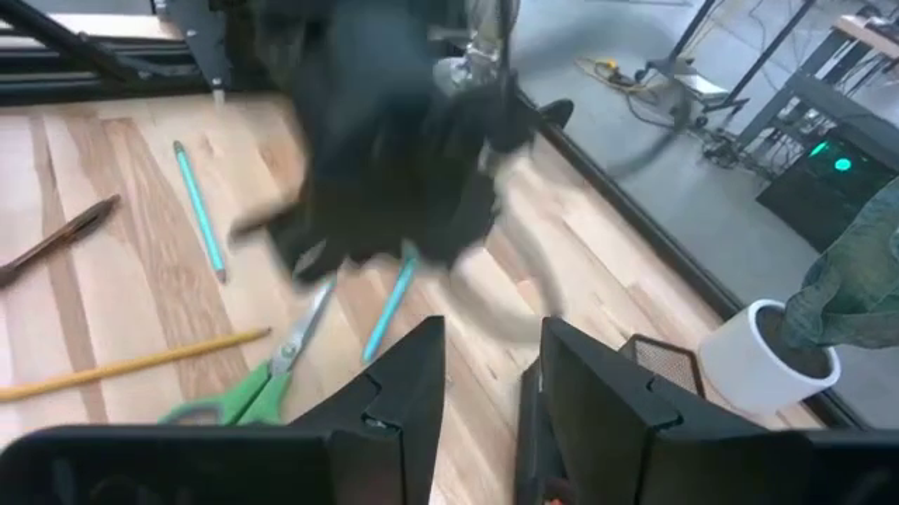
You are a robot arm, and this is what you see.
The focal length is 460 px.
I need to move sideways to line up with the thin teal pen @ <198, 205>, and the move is 24.8 cm left.
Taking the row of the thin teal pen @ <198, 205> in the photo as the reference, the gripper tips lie below it.
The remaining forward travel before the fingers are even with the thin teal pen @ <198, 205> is 31.9 cm.
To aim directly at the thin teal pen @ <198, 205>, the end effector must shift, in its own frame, down.
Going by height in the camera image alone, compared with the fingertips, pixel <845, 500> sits lower.
